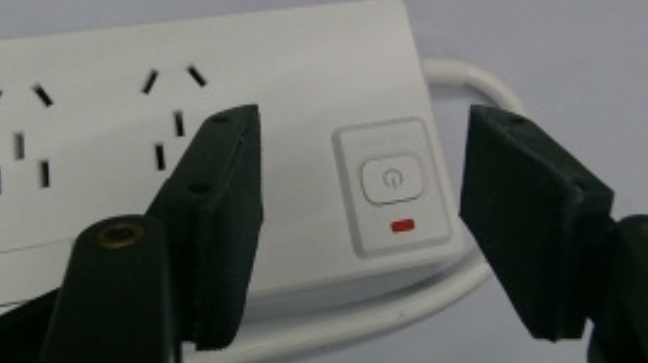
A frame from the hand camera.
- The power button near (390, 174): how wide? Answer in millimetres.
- 17 millimetres
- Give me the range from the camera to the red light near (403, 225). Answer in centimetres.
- 15.0 centimetres
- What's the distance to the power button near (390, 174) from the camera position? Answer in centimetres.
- 15.4 centimetres
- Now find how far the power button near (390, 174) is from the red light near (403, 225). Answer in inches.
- 0.6 inches
